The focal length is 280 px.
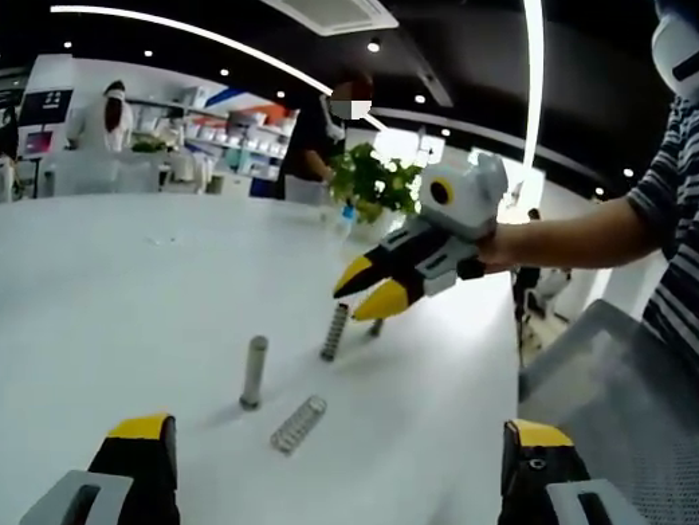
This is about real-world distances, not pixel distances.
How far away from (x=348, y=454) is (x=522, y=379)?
1.040 feet

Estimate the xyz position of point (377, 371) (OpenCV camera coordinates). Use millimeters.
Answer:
(29, 109, 269)

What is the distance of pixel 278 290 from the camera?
38.7 cm

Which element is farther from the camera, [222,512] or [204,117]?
[204,117]

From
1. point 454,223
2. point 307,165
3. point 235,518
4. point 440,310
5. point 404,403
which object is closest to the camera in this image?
point 235,518

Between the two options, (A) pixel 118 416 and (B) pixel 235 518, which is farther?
(A) pixel 118 416

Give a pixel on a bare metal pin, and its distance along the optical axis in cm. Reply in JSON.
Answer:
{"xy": [252, 372], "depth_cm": 16.7}

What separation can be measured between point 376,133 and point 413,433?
243.56 inches

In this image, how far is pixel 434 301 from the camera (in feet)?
1.800

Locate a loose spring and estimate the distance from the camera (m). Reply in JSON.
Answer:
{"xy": [297, 422], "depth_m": 0.174}

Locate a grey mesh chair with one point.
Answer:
(633, 400)

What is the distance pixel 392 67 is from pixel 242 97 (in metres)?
2.667

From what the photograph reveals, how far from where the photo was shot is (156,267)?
1.097 ft

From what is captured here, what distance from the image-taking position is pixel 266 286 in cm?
38.8

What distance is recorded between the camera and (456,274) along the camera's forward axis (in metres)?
0.251

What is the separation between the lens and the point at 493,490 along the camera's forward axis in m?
0.143

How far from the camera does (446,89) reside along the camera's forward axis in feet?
11.854

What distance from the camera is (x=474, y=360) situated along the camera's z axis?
1.132 feet

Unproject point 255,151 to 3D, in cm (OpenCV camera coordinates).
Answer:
(-152.5, -186.3, 425.7)

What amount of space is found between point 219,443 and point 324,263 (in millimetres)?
451
